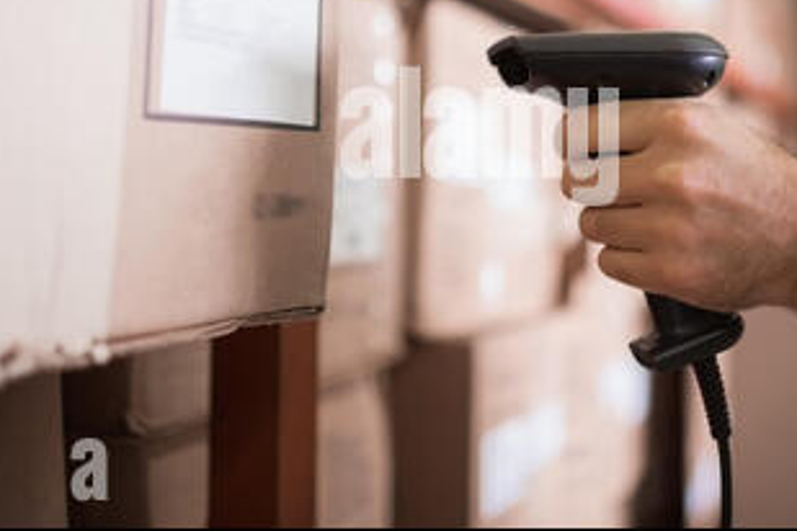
### Tell me the distance from the viewpoint to the barcode scanner @ (638, 83). Report lengths in metres. Digits only.
0.672

### distance the spot at (398, 96) and the barcode scanner @ (638, 83)
Report lengths in metres. Digits only.
0.301

### How far away from the viewer does the spot at (21, 1) sit? Report lengths in metres. Digits only.
0.519

### What is the depth separation between the spot at (130, 11) and the spot at (666, 225), the farther of the two? Report lengths in metres. Digits only.
0.111

### how far away is the spot at (398, 96) from the camera in this shot
Report lengths in metres. Digits only.
0.932

